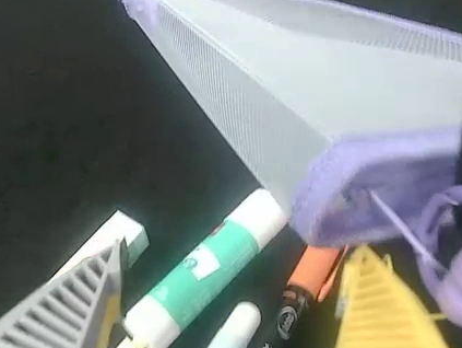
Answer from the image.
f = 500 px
dist the orange cap located at x=311, y=271 to the spot at x=124, y=48: 19.3 cm
depth order the orange cap located at x=311, y=271 vs the spot at x=124, y=48 - farther: The spot at x=124, y=48
deeper of the green-and-white glue stick located at x=208, y=271 and the spot at x=56, y=80: The spot at x=56, y=80
